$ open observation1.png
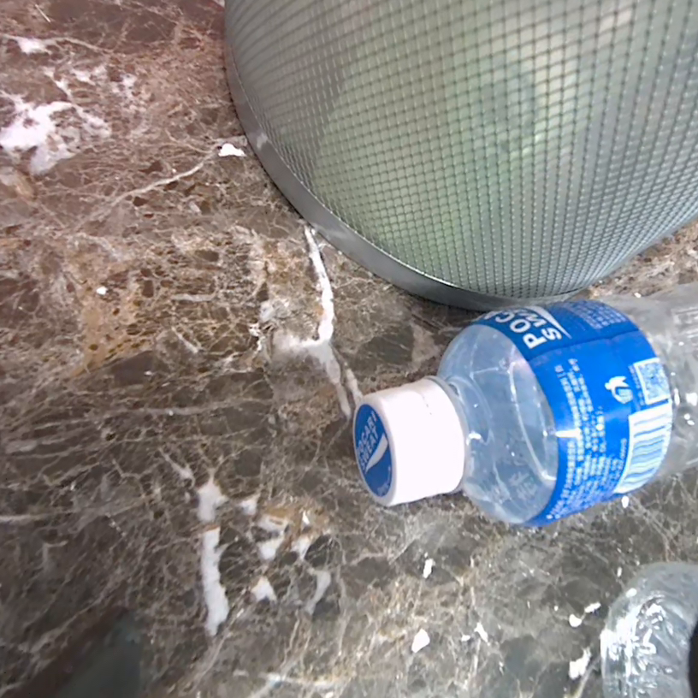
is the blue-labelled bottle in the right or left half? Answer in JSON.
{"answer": "right"}
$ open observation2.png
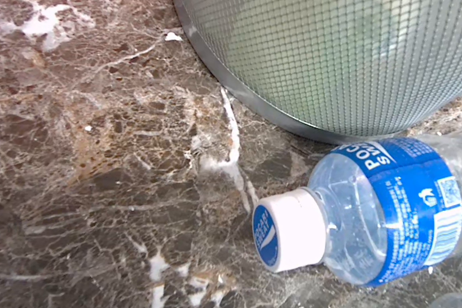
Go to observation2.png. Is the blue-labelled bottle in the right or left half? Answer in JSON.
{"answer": "right"}
